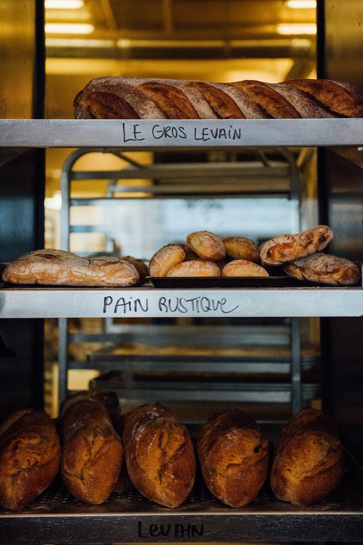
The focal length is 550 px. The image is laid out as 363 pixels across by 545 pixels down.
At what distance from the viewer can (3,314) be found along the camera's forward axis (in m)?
1.12

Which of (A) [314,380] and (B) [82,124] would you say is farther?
(A) [314,380]

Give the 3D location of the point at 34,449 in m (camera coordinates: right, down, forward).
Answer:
(-0.34, 0.40, 1.26)

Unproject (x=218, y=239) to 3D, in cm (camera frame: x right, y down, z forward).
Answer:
(9, -8, 139)

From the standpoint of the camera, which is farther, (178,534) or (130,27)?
(130,27)

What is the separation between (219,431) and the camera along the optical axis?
4.41 feet

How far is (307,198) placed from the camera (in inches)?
91.4

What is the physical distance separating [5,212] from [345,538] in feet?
3.76

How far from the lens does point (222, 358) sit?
6.96 ft

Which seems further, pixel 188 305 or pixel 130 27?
pixel 130 27

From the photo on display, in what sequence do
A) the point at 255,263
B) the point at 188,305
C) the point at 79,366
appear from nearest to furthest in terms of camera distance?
the point at 188,305 → the point at 255,263 → the point at 79,366

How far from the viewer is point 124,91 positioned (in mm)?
1291

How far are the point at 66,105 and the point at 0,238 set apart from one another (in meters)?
0.97

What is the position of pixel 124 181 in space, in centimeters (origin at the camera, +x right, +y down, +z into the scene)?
(-25, -40, 244)

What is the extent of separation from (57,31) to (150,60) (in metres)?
0.38

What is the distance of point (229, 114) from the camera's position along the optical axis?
1280mm

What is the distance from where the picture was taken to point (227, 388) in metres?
2.09

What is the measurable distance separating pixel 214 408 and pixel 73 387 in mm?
638

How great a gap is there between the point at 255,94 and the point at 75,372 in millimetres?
1641

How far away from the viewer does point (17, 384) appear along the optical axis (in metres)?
1.62

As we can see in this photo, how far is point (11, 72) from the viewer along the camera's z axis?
151cm

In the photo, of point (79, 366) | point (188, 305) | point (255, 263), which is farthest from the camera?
point (79, 366)

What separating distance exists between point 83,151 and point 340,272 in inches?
47.4
